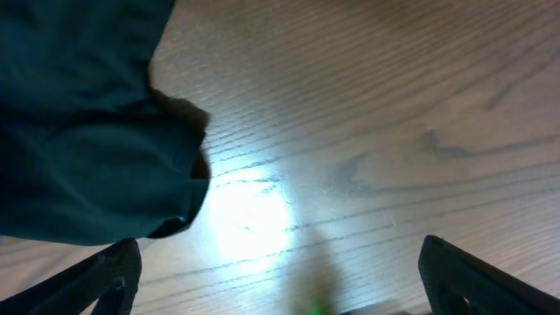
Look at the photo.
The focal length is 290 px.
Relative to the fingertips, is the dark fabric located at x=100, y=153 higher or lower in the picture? Higher.
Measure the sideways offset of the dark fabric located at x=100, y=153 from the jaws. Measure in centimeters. Left 13.5 centimeters.
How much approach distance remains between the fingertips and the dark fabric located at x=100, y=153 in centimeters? About 12.3 centimeters.
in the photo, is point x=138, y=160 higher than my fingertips Yes.
